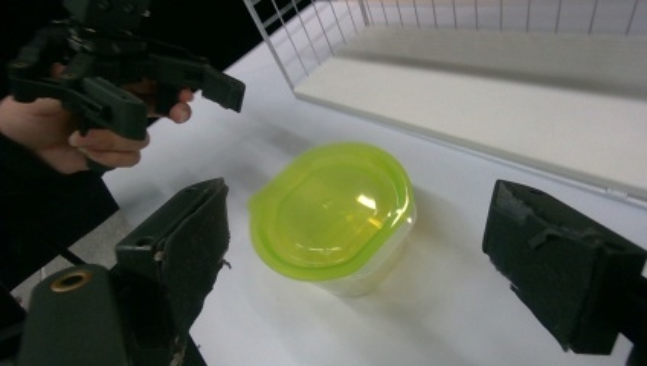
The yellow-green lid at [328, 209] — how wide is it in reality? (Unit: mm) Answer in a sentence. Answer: The yellow-green lid at [328, 209] is roughly 98 millimeters across.
